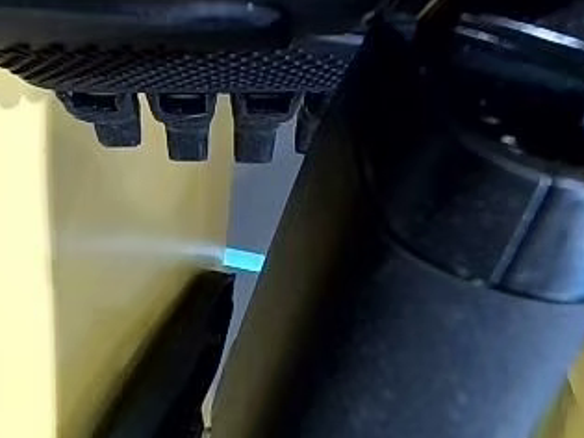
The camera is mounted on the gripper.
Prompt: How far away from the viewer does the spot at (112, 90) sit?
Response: 101 millimetres.

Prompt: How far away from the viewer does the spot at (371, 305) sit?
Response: 71 millimetres.

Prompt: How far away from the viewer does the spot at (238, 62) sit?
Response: 86 millimetres.

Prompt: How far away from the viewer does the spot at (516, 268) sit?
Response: 65 millimetres.

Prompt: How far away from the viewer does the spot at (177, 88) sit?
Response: 96 millimetres.

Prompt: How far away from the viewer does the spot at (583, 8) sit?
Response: 64 millimetres.

